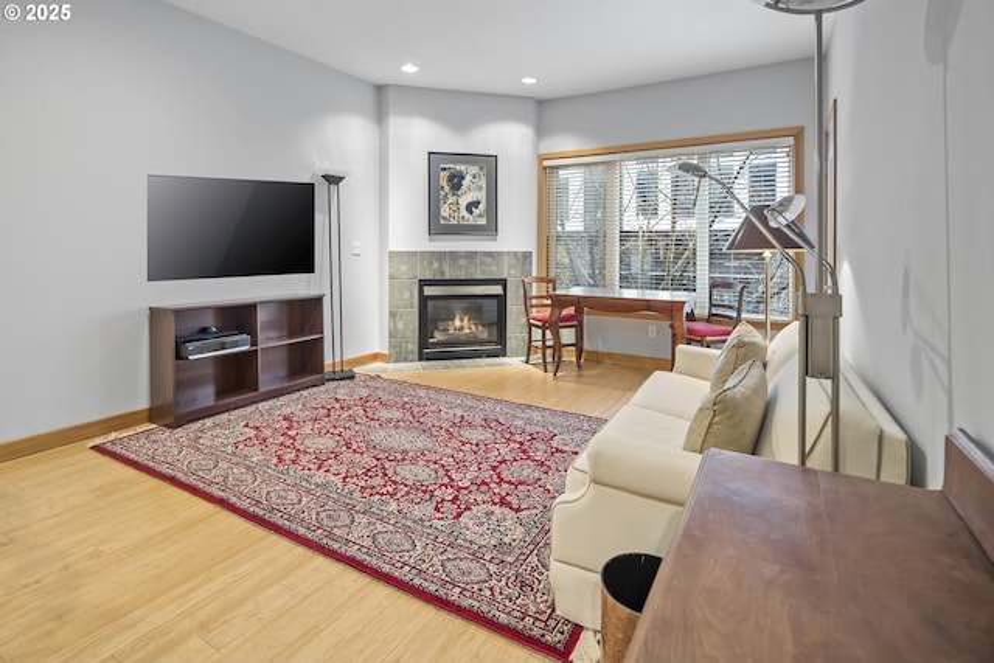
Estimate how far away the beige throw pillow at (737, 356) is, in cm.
243.4
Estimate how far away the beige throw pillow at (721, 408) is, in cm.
164.7
